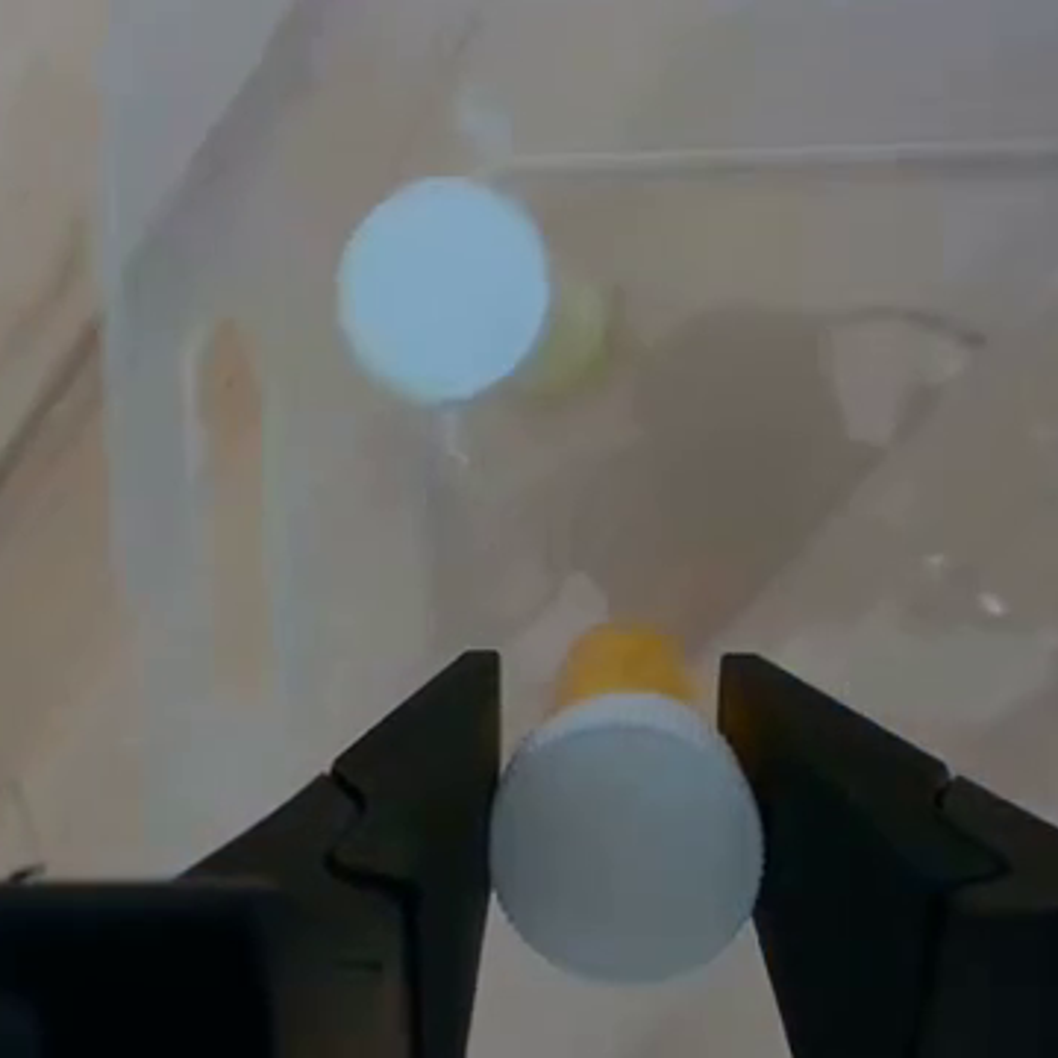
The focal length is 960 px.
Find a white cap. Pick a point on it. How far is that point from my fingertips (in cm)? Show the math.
Where the fingertips would meet: at (615, 706), depth: about 11.0 cm
White cap: at (627, 824), depth: about 8.9 cm
Ahead = object depth - fingertip depth = 8.9 - 11.0 = -2.1 cm
Right of the fingertips: about -0.1 cm
Down from the fingertips: about 0.7 cm
Straight-line distance = sqrt(ahead^2 + right^2 + down^2) = sqrt((-2.1)^2 + (-0.1)^2 + 0.7^2) = 2.2 cm
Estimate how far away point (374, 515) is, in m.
0.195
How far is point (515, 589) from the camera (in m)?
0.192
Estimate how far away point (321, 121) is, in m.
0.183
